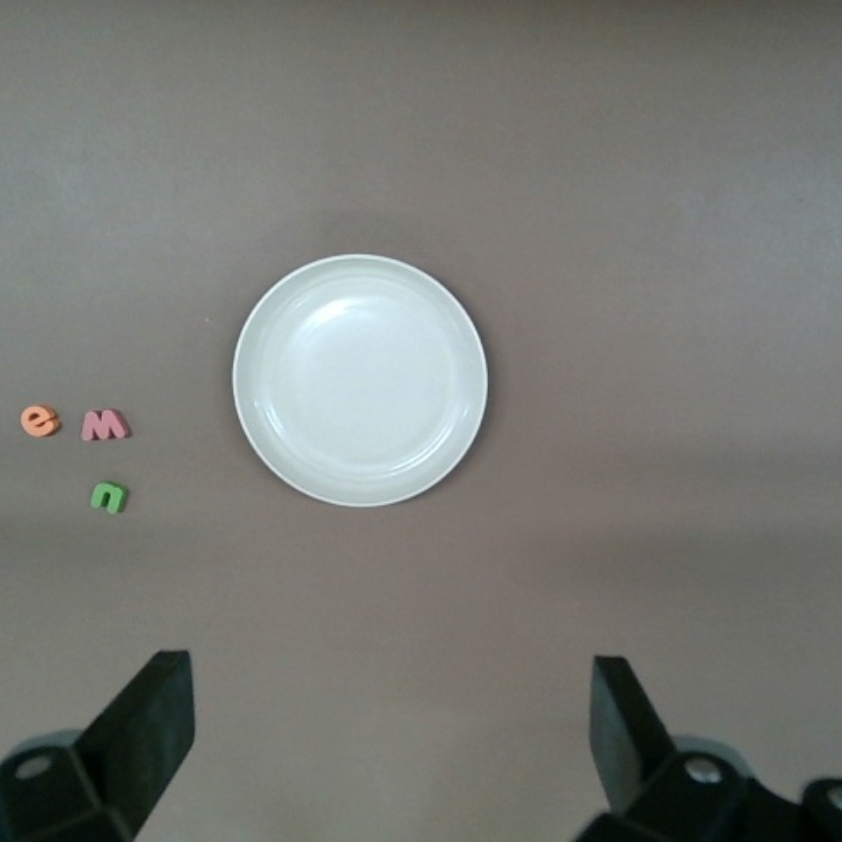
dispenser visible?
no
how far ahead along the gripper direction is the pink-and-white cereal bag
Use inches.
I can't see the pink-and-white cereal bag here.
Point to a beige plate, then give the depth in inches.
(360, 379), 21.7 in
